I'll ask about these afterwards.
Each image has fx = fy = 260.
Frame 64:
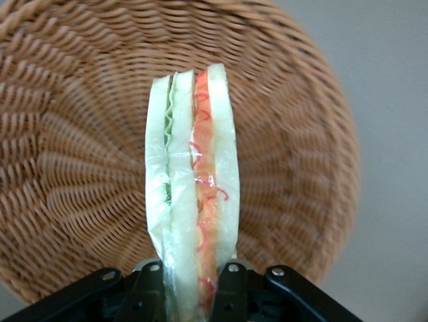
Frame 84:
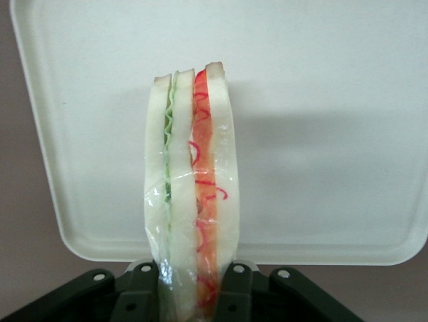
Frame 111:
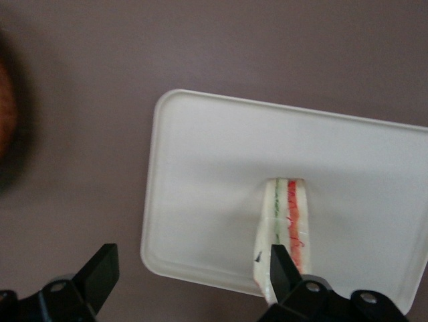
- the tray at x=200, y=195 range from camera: 14.2 inches.
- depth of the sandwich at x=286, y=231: 11.7 inches.
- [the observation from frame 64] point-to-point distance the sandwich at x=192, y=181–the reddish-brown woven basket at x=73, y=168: 5.9 inches.
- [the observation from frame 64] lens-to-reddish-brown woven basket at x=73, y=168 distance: 8.7 inches.
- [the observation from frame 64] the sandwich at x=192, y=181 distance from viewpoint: 4.8 inches.
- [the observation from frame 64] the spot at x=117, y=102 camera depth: 8.3 inches.
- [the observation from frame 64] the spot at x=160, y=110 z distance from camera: 5.3 inches.
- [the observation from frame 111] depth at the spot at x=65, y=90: 14.0 inches.
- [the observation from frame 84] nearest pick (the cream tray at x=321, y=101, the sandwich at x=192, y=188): The sandwich.
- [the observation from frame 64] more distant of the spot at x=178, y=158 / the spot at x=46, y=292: The spot at x=46, y=292.
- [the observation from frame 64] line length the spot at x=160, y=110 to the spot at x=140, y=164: 4.0 inches.
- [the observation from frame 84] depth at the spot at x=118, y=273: 11.8 inches.
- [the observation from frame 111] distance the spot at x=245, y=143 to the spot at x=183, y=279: 8.7 inches.
